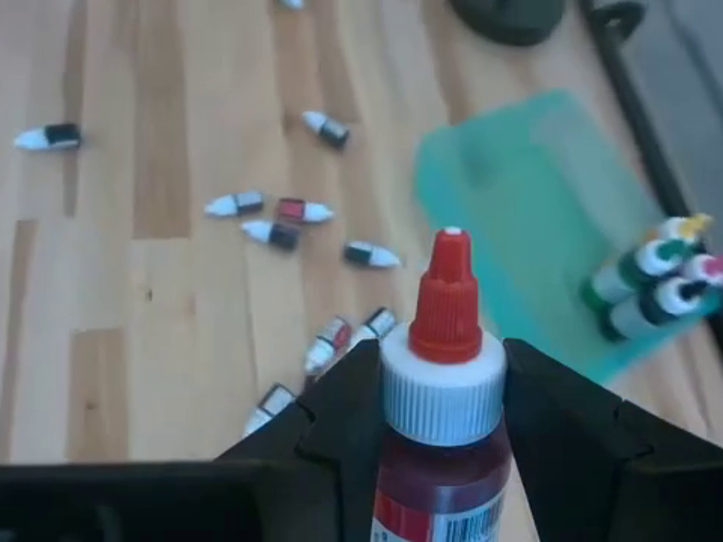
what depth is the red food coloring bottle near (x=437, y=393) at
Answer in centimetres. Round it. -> 9 cm from the camera.
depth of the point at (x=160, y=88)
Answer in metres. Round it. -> Maybe 0.49 m.
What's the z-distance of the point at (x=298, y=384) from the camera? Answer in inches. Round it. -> 16 in or so.
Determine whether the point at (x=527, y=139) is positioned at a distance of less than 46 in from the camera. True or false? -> True
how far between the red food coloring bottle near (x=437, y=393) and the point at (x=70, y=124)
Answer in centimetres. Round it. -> 46 cm or so.
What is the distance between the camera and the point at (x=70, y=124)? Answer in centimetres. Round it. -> I'd say 44 cm.
